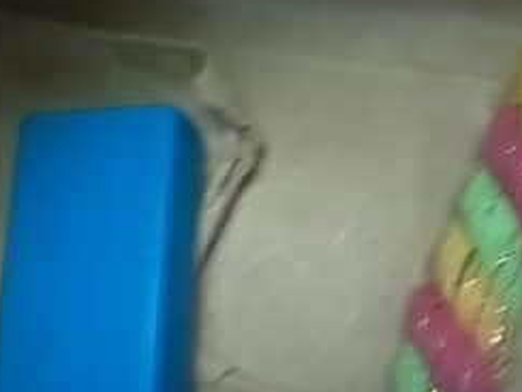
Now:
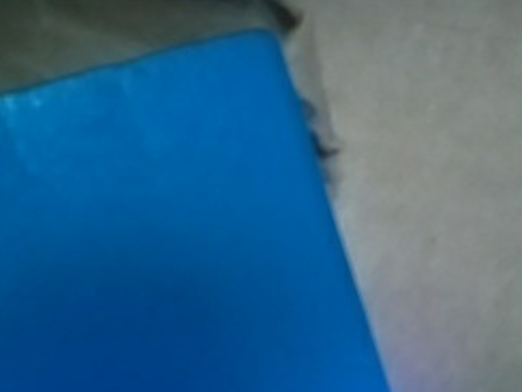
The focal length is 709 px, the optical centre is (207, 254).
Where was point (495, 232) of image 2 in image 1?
[356, 174]
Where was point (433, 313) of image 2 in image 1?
[323, 217]
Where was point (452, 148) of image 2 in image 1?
[334, 131]
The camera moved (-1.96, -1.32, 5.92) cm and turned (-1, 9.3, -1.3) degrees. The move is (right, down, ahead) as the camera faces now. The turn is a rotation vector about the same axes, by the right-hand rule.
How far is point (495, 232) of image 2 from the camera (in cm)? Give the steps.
Same point in image 1: (356, 174)
Lens distortion: small
With the camera's turn undone = (356, 174) rotated by (1, -9.3, 1.3) degrees = (241, 165)
Shift in x = 241 − 495 = -254 px
Pixels from centre = 241 − 207 = 34 px
Depth = (focal length × move right − pixels from centre × move ahead) / shift = (709 × (-1.96) − 34 × 5.92) / (-254) = (-1389.64 − 201.28) / (-254) = -1590.92 / (-254) = 6.3 cm
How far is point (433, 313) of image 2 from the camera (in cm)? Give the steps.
Same point in image 1: (323, 217)
Lens distortion: small
With the camera's turn undone = (323, 217) rotated by (1, -9.3, 1.3) degrees = (208, 206)
Shift in x = 208 − 433 = -225 px
Pixels from centre = 208 − 207 = 1 px
Depth = (focal length × move right − pixels from centre × move ahead) / shift = (709 × (-1.96) − 1 × 5.92) / (-225) = (-1389.64 − 5.92) / (-225) = -1395.56 / (-225) = 6.2 cm
